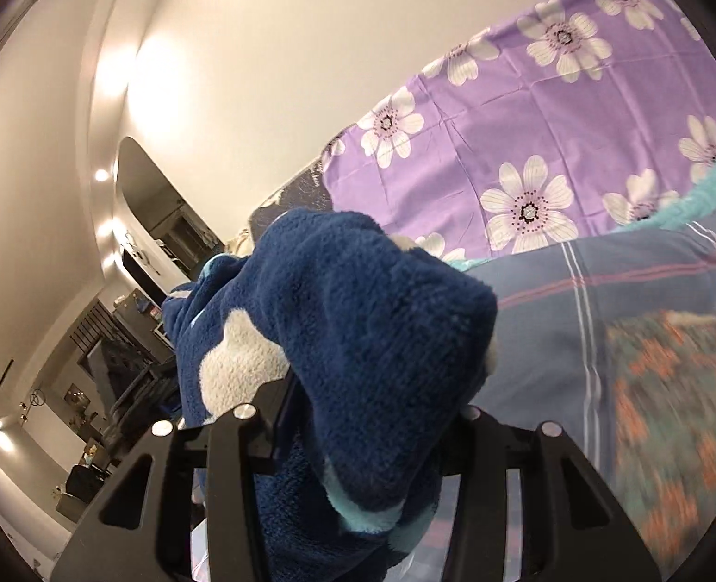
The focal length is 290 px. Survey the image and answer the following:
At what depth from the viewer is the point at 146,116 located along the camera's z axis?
4.023 ft

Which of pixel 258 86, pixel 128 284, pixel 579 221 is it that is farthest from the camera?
pixel 128 284

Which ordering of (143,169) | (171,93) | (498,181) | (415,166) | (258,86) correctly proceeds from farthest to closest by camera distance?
(143,169) → (171,93) → (258,86) → (415,166) → (498,181)

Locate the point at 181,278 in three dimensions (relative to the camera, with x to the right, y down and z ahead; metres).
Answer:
(-1.976, -0.128, 2.751)

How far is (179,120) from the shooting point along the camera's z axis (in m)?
1.16

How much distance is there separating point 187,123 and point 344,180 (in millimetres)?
1075

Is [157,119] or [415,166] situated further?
[157,119]

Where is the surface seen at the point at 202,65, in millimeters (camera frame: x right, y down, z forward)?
(-740, -1073, 879)

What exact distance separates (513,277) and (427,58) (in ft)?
2.25

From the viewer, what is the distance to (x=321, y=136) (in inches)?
37.73

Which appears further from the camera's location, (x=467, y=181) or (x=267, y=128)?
(x=267, y=128)

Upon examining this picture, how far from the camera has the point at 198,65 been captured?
883mm

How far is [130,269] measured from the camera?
10.190 ft

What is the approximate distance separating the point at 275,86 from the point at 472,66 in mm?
744

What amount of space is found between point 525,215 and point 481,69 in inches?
16.04

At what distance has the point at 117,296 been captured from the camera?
3526 mm

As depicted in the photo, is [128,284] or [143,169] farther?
[128,284]

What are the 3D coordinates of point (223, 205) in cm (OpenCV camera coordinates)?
(-77.6, -48.9, 145.8)

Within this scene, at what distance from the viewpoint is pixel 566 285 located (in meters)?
0.35

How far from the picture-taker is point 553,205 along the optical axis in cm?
52.9

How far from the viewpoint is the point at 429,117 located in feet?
2.17

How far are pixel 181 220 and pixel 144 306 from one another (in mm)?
1491

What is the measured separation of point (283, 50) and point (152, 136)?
1.24m
